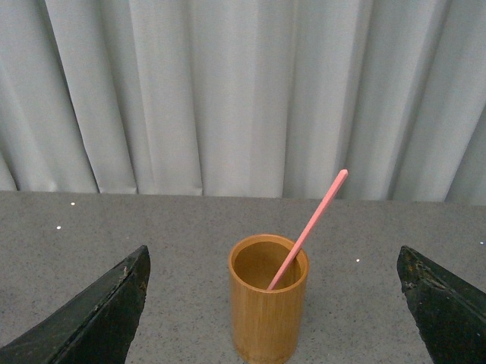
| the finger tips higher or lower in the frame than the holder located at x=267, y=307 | Higher |
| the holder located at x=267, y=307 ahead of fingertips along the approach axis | 0.114 m |
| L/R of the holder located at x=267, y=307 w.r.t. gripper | Right |
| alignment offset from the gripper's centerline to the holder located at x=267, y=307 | 0.015 m to the right, 0.174 m down |
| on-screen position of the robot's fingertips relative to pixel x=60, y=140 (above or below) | Below |
